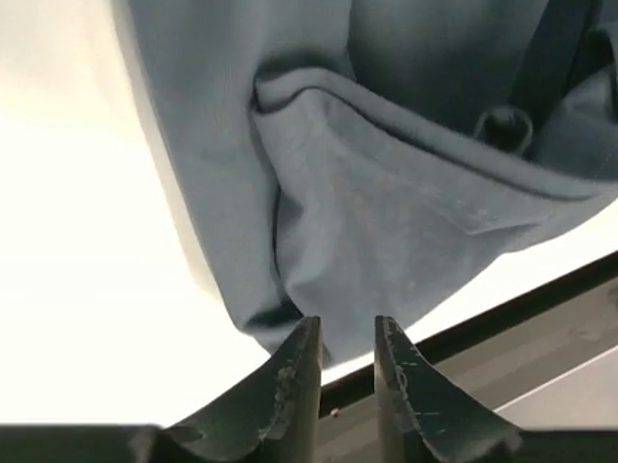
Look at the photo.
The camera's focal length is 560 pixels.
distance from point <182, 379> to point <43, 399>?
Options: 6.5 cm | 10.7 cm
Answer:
6.5 cm
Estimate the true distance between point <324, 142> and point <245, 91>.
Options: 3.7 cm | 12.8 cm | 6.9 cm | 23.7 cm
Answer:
3.7 cm
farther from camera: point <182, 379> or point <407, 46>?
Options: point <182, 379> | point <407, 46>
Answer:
point <182, 379>
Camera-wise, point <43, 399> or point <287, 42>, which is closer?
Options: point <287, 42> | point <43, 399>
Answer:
point <287, 42>
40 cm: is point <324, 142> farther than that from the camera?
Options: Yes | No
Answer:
No
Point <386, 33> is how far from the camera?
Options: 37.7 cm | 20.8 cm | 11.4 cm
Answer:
20.8 cm
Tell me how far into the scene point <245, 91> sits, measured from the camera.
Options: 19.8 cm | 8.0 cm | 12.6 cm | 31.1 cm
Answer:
19.8 cm
